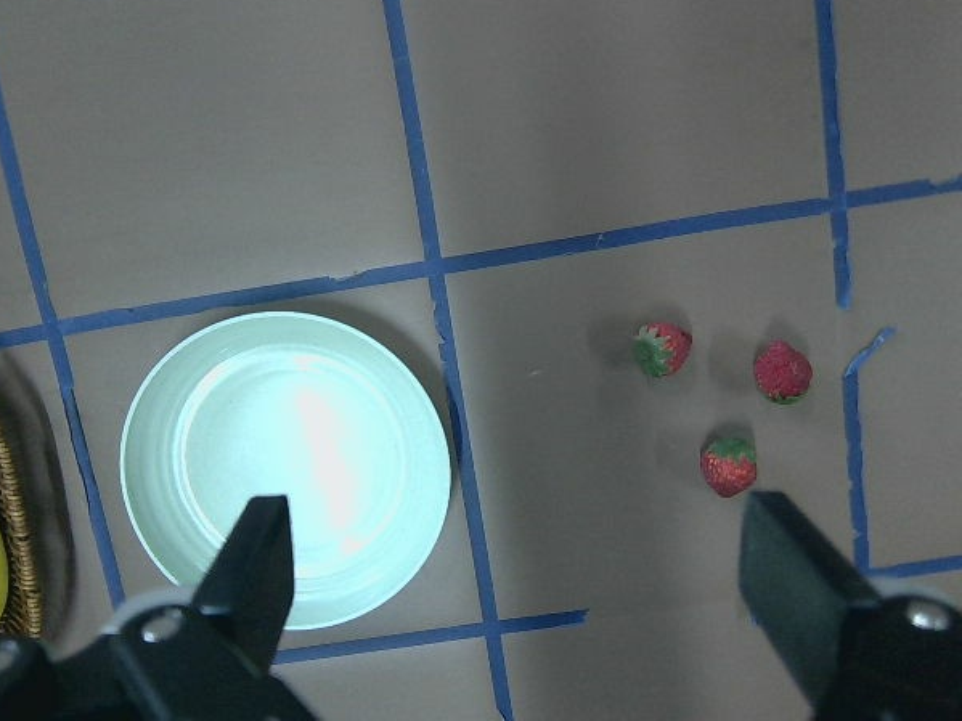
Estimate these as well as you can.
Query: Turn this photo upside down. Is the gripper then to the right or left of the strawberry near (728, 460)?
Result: right
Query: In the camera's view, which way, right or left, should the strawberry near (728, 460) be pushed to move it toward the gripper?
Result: left
